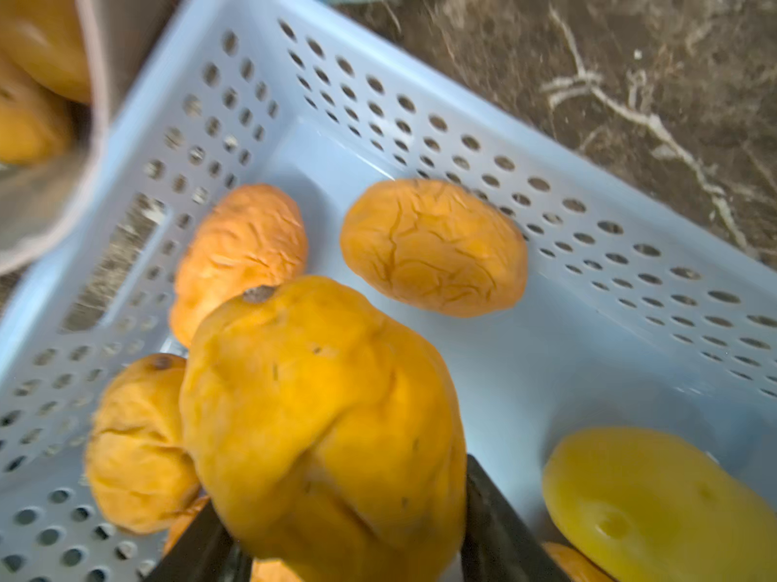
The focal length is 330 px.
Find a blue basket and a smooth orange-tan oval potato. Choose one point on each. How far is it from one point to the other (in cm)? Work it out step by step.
Blue basket: at (654, 332), depth ≈ 16.7 cm
Smooth orange-tan oval potato: at (427, 243), depth ≈ 14.1 cm
Difference in the image plane ≈ 12.9 cm
Depth difference = 16.7 - 14.1 = 2.6 cm
Total distance = √(difference in the image plane² + depth difference²) = √(12.9² + 2.6²) = 13.2 cm
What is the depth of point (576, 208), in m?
0.124
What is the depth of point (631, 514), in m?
0.135
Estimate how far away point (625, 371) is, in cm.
17.8
